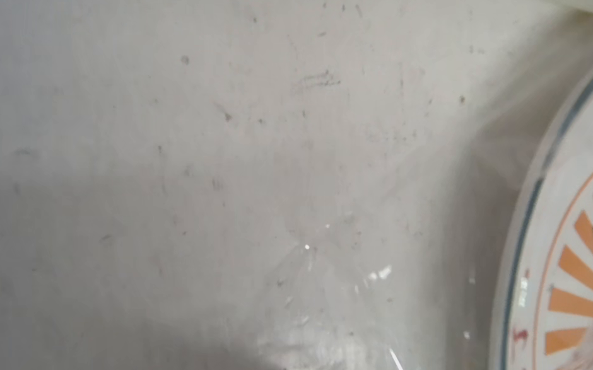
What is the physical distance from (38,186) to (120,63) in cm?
2.5

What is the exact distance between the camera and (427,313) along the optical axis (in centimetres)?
11.5

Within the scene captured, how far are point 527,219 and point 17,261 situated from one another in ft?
0.407

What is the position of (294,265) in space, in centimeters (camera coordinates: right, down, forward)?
(-0.1, 1.6, 9.6)

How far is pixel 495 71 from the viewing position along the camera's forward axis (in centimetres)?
12.0

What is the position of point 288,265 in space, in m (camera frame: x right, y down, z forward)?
(-0.002, 0.016, 0.095)

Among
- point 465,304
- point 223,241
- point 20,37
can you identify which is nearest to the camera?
point 20,37

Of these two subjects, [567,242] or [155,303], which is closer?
[155,303]

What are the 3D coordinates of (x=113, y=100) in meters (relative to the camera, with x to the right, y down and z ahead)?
(-0.034, -0.015, 0.074)

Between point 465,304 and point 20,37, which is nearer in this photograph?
point 20,37

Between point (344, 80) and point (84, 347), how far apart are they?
0.245 feet

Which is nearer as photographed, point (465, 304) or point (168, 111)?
point (168, 111)

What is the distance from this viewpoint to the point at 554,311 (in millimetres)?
135

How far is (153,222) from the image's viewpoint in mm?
80

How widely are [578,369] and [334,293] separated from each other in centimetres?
9.1

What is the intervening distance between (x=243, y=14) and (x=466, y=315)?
95 mm

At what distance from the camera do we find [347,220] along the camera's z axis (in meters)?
0.102

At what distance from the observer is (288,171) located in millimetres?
94

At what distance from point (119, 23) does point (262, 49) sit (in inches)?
1.15

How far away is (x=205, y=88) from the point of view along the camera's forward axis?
0.083m

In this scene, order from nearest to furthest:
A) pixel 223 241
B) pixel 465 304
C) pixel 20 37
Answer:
pixel 20 37 < pixel 223 241 < pixel 465 304

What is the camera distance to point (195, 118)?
8.2cm

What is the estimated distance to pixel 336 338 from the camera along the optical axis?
102 millimetres
